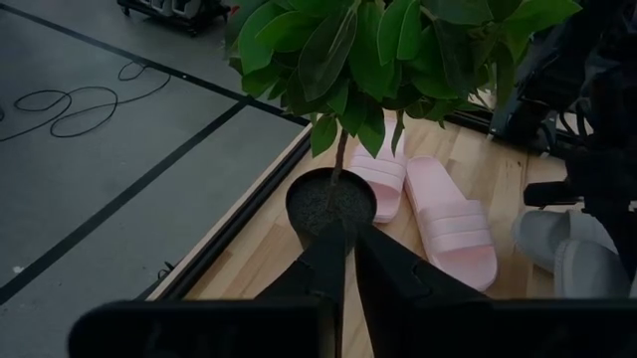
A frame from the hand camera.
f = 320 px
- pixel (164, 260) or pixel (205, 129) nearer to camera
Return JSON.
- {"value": "pixel (164, 260)"}
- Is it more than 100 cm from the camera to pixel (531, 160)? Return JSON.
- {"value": false}
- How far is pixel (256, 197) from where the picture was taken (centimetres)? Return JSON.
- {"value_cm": 54.3}
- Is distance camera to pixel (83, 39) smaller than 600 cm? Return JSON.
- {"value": true}
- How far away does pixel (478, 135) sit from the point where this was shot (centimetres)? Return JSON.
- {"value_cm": 69.0}
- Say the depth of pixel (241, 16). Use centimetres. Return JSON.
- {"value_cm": 18.7}
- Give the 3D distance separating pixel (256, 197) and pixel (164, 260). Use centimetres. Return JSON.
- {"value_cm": 112.1}
